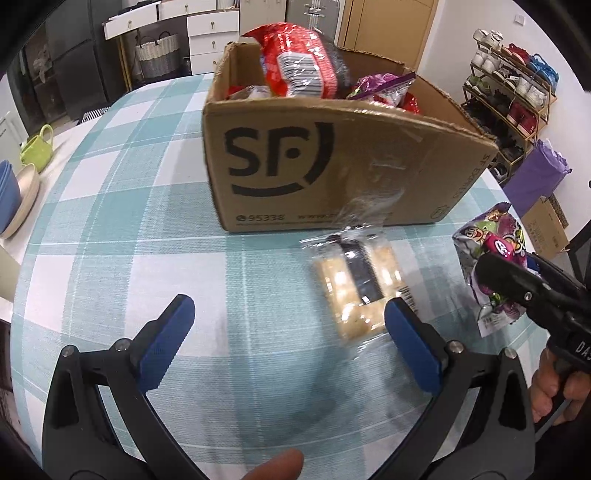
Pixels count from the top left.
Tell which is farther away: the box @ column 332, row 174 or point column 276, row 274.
Point column 276, row 274.
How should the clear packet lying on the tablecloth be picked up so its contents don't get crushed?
Gently, with a light grip
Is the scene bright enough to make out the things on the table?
Yes, it's well lit
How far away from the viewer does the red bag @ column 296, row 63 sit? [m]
0.11 metres.
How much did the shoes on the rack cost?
Can't tell from the photo
